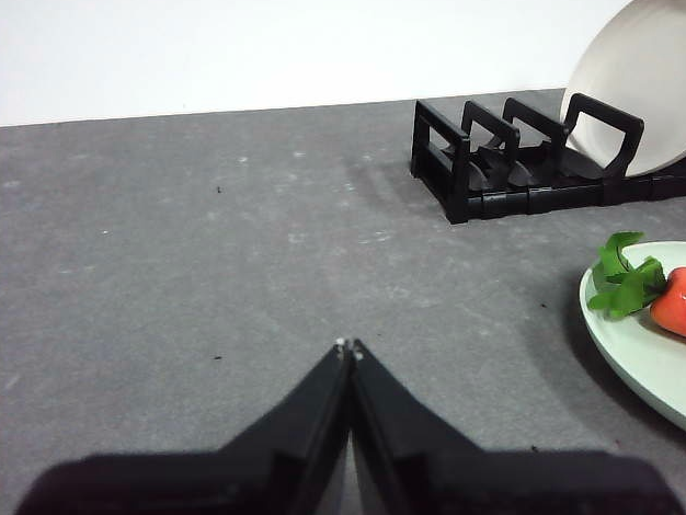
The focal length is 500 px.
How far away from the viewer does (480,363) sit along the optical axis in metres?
0.298

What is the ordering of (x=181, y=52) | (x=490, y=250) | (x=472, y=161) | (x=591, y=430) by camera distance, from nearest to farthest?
1. (x=591, y=430)
2. (x=490, y=250)
3. (x=472, y=161)
4. (x=181, y=52)

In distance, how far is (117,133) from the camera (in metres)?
0.654

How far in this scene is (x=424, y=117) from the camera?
489 millimetres

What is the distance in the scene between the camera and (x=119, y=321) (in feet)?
1.090

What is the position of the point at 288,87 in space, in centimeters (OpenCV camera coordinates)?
(-8.1, -25.5, 74.7)

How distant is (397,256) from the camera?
397 millimetres

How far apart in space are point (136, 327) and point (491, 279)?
0.250 metres

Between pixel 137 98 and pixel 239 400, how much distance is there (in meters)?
0.575

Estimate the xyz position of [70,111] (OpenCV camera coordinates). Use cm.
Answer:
(-37.6, -20.2, 69.5)

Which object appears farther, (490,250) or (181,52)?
(181,52)

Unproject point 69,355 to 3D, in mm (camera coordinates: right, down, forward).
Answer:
(-166, 60, 307)

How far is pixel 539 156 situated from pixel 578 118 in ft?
0.182

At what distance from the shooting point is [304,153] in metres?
0.591

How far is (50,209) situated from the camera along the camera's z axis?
1.540 ft

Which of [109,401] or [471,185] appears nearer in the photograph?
[109,401]

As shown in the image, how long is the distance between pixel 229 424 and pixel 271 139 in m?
0.439

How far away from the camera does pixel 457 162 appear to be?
0.420 m

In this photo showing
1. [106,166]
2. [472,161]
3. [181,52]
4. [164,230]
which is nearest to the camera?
[164,230]

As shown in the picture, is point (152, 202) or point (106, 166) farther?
point (106, 166)

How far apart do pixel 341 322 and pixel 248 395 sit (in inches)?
3.13

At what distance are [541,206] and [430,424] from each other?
0.408m

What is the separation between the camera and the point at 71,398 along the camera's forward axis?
279 millimetres
